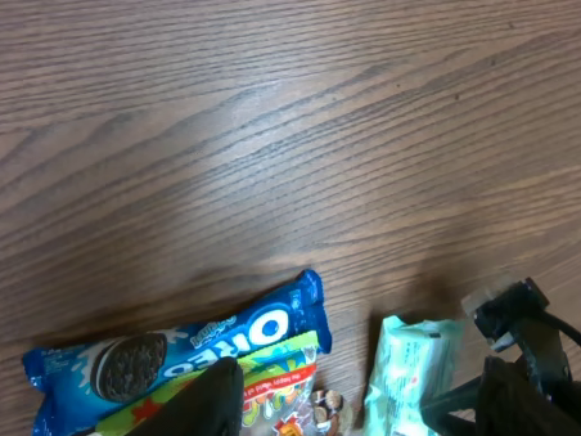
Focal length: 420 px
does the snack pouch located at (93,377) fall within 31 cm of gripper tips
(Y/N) Y
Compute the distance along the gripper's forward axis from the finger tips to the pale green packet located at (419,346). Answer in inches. 7.1
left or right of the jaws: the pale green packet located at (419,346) right
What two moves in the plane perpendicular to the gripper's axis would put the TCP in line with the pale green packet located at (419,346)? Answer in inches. 2.0 right / 5.9 down
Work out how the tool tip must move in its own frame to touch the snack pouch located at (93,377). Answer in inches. 6.2 left / 4.6 down / 4.6 forward
